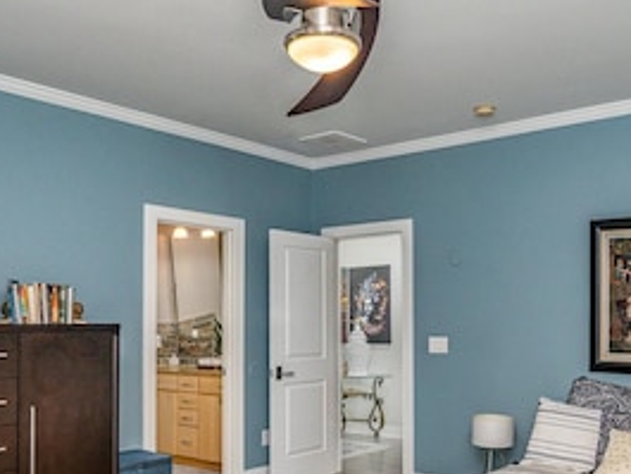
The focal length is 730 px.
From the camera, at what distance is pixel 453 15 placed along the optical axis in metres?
3.48

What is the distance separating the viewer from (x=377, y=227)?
6010mm

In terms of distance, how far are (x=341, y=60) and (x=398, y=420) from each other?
6521 millimetres

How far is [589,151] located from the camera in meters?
4.85

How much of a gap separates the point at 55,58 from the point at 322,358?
3.09 meters

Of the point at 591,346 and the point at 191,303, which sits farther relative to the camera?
the point at 191,303

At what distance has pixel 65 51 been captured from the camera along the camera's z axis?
411 centimetres

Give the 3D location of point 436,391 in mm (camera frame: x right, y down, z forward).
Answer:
(937, 1191, 5453)

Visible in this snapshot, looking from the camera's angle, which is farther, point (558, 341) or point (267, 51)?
point (558, 341)

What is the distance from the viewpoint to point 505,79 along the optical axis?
431cm

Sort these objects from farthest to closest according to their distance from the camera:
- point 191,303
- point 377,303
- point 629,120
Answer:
point 377,303 → point 191,303 → point 629,120

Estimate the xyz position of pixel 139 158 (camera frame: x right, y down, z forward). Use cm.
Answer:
(-118, -51, 525)

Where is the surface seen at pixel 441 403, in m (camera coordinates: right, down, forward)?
(0.97, 1.28, 5.41)

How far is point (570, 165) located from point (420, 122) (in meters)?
1.08

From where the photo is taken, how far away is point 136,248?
5158 mm

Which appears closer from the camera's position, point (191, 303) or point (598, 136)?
point (598, 136)

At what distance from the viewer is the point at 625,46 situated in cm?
378

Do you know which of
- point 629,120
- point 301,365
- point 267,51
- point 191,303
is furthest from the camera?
point 191,303

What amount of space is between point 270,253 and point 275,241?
0.10 m

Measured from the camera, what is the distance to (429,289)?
5595 mm

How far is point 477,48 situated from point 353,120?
149 centimetres

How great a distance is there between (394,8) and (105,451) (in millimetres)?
2863

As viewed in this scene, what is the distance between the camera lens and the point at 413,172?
580cm
